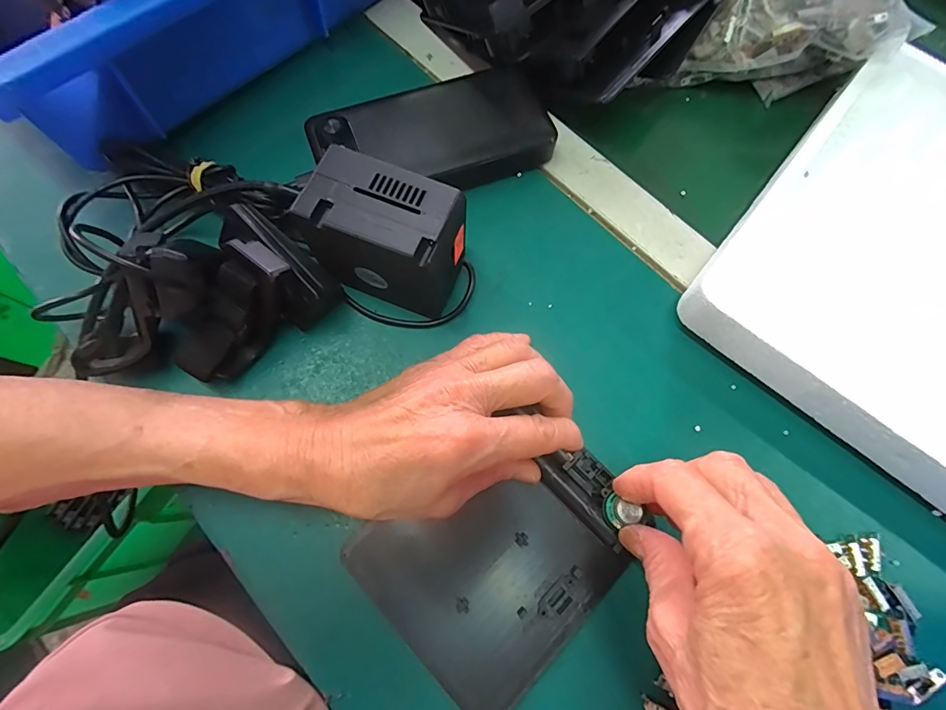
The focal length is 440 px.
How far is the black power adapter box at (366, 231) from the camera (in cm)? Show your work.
Edges: (296, 197), (462, 262)
Physical size ≈ 9.9 cm
Size in the image = √((462 − 296)² + (262 − 197)²) = 178 px
Distance from the camera = focal length × physical size / size in the image = 440 × 9.9 / 178 = 24.5 cm
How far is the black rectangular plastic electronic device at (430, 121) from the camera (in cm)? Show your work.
Edges: (315, 161), (539, 102)
Physical size ≈ 15.6 cm
Size in the image = √((539 − 315)² + (161 − 102)²) = 232 px
Distance from the camera = focal length × physical size / size in the image = 440 × 15.6 / 232 = 29.6 cm
